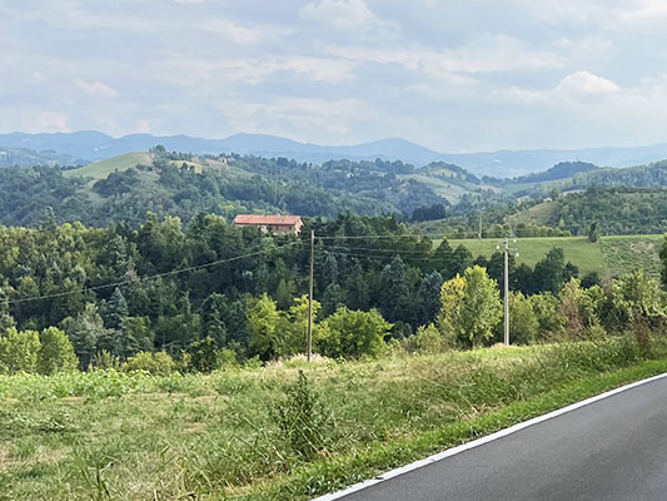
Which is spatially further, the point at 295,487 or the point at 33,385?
the point at 33,385

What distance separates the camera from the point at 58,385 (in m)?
18.1

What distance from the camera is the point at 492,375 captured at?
1193cm

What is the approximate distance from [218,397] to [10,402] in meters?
4.04

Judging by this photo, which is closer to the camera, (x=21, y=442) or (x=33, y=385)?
(x=21, y=442)

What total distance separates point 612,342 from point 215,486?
41.9 feet

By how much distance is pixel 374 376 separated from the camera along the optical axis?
18566 millimetres

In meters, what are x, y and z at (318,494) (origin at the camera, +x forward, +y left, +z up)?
(5.93, 0.09, -1.95)

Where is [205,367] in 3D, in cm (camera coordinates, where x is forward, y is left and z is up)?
(7138, 1198, -1114)

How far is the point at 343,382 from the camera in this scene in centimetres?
1783

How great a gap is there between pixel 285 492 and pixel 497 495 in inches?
67.1

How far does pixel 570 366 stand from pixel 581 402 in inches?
134

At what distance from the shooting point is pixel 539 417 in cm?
929

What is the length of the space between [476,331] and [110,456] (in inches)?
2585

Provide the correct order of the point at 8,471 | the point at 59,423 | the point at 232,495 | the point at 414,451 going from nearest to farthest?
the point at 232,495, the point at 414,451, the point at 8,471, the point at 59,423

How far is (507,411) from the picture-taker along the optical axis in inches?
379

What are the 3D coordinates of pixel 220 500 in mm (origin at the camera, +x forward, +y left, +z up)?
(5740, 833, -1904)

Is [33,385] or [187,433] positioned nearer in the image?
[187,433]

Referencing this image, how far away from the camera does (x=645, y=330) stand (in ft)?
58.2

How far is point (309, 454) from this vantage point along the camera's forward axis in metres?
7.54

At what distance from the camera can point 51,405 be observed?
1545 cm

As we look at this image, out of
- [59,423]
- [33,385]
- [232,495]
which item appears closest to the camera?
[232,495]

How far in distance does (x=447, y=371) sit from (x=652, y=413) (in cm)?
418
